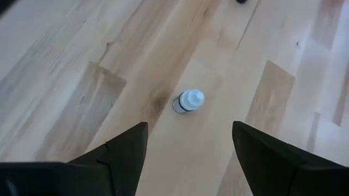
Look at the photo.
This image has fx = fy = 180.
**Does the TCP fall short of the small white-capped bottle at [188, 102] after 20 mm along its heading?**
Yes

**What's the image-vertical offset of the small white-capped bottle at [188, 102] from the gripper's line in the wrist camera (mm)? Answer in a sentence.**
The up/down offset of the small white-capped bottle at [188, 102] from the tool axis, in the tool frame, is 3 mm up.

